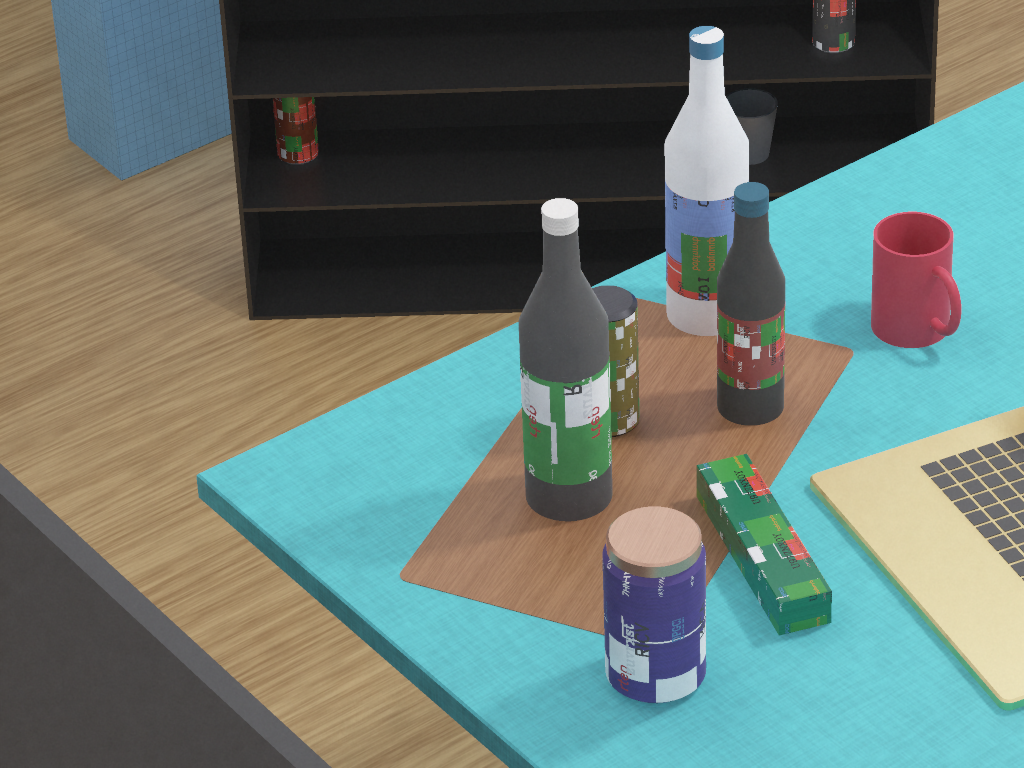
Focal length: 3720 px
Input: From the camera, how far is the spot at <908, 469>? In meters, please. Round it.
Output: 3.2 m
Input: Looking at this photo, what's the depth of the box near <764, 544>? In meters, please. Round it.
Output: 3.1 m
Input: Identify whichever of the spot at <286, 120> and the bottle near <751, 316> lies farther from the camera.
Output: the spot at <286, 120>
Input: How far is the spot at <233, 590> from where the picture was taken? In meters, please. Round it.
Output: 4.3 m
Input: How far from the camera would you say the mug near <913, 281> is? In meters, please. Round it.
Output: 3.4 m
Input: In this picture, how far from the camera is the spot at <1022, 517>? In meters, please. Round it.
Output: 3.2 m
Input: Depth of the spot at <508, 573> from the viewer? In meters, please. Round it.
Output: 3.2 m
